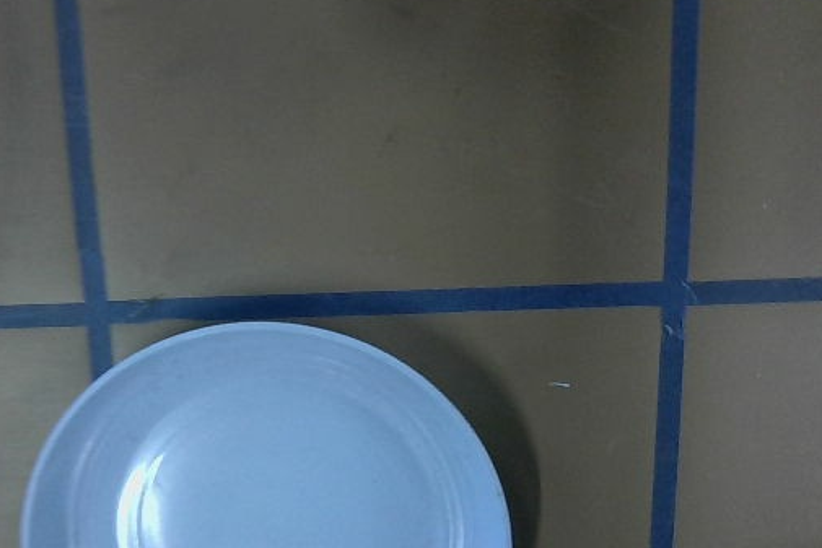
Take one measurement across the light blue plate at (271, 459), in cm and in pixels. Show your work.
True size ≈ 19.7 cm
Opposite edges: (25, 513), (507, 513)
Apparent size = 507 − 25 = 482 px
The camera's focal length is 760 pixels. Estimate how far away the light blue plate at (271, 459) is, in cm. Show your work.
Distance = focal length × true size / apparent size = 760 × 19.7 / 482 = 31.1 cm
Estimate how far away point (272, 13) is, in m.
0.293
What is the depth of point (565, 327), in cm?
31.1
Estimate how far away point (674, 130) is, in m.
0.294
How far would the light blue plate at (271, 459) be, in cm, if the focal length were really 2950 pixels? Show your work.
Distance = focal length × true size / apparent size = 2950 × 19.7 / 482 = 120.6 cm
